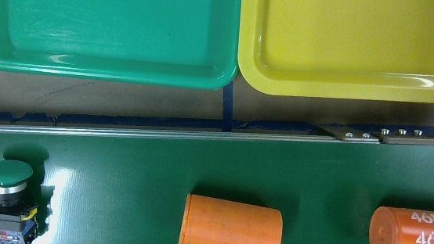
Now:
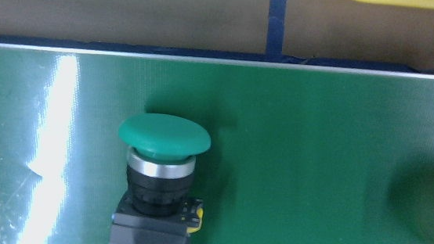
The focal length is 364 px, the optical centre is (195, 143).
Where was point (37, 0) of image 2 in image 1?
[84, 93]
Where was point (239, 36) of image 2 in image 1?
[206, 110]
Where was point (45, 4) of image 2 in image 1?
[88, 95]
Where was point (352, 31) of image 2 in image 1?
[273, 105]
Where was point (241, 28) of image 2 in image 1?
[207, 105]
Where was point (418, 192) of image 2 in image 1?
[301, 201]
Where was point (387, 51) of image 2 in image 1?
[295, 115]
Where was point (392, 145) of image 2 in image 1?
[285, 177]
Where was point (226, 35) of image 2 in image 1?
[199, 109]
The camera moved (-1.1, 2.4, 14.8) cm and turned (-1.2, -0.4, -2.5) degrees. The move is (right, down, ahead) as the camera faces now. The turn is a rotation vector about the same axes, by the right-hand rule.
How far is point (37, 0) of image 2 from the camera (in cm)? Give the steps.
Same point in image 1: (84, 93)
Lens distortion: small
Corrected for the turn = (84, 93) rotated by (1.2, 0.4, 2.5) degrees = (89, 81)
Parallax in y = 81 − 0 = 81 px
Pixels from centre = 81 − 143 = -62 px
Depth = (focal length × move down − pixels from centre × move ahead) / parallax = (364 × 2.4 − (-62) × 14.8) / 81 = (873.6 − (-917.6)) / 81 = 1791.2 / 81 = 22.1 cm
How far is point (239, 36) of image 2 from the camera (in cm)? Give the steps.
Same point in image 1: (206, 110)
Lens distortion: small
Corrected for the turn = (206, 110) rotated by (1.2, 0.4, 2.5) degrees = (210, 103)
Parallax in y = 103 − 36 = 67 px
Pixels from centre = 103 − 143 = -40 px
Depth = (focal length × move down − pixels from centre × move ahead) / parallax = (364 × 2.4 − (-40) × 14.8) / 67 = (873.6 − (-592)) / 67 = 1465.6 / 67 = 21.9 cm
